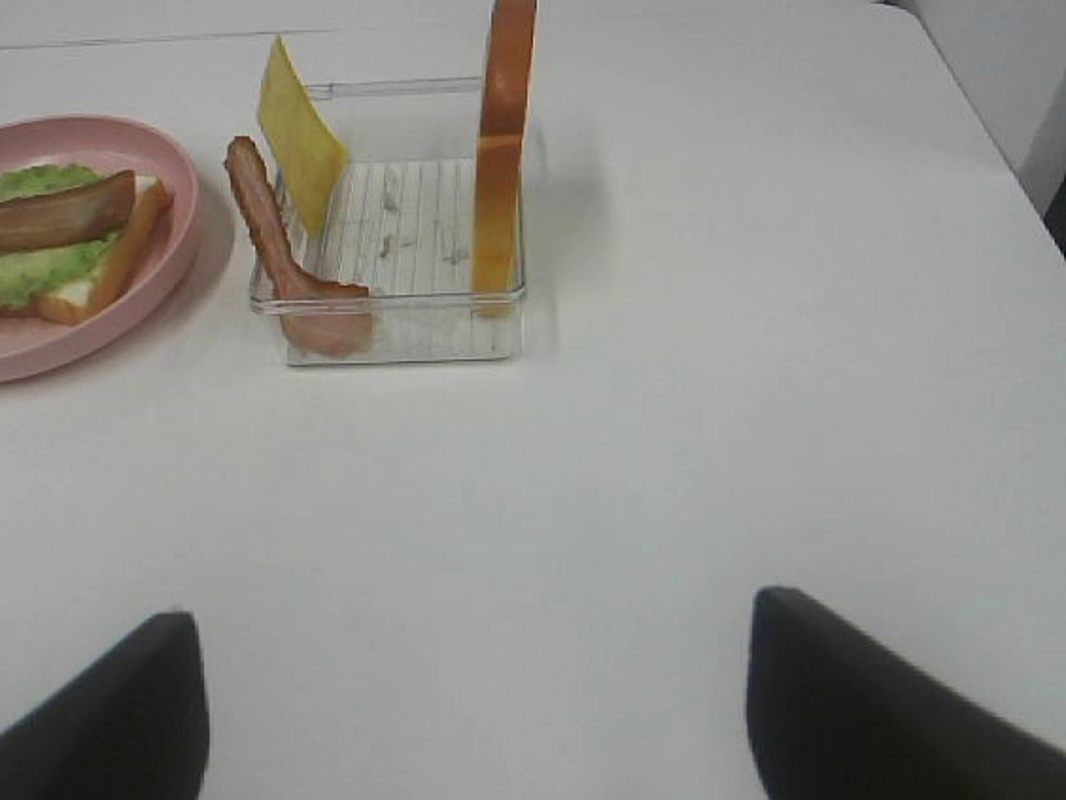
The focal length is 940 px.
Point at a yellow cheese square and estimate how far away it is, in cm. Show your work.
Position in the image: (301, 133)
Edge pixels: (270, 54), (329, 205)
Size in pixels = sqrt((329 - 270)^2 + (205 - 54)^2) = 162 px
Actual size ≈ 8.9 cm
Depth = focal length * actual size / size in pixels = 940 * 8.9 / 162 = 51.6 cm
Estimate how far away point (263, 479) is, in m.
0.438
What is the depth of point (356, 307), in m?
0.448
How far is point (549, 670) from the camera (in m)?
0.368
